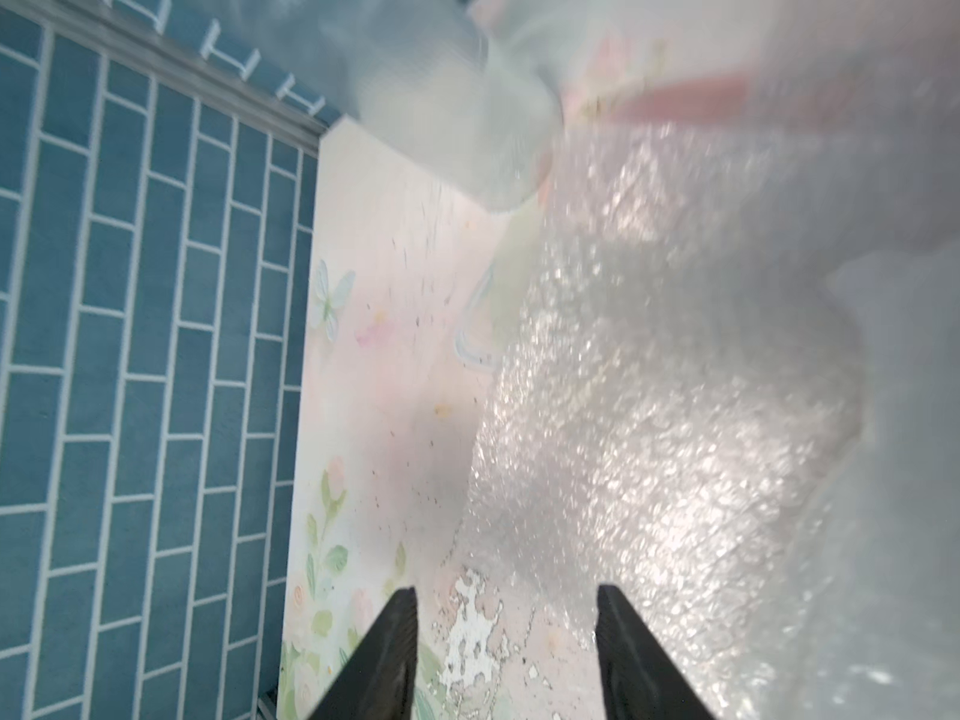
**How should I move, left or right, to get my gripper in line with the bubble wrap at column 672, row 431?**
Right

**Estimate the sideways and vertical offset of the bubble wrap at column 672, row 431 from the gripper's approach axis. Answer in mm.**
89 millimetres to the right / 30 millimetres down

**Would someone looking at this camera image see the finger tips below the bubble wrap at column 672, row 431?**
Yes

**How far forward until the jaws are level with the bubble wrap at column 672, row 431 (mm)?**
About 111 millimetres

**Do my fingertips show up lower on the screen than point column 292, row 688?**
No

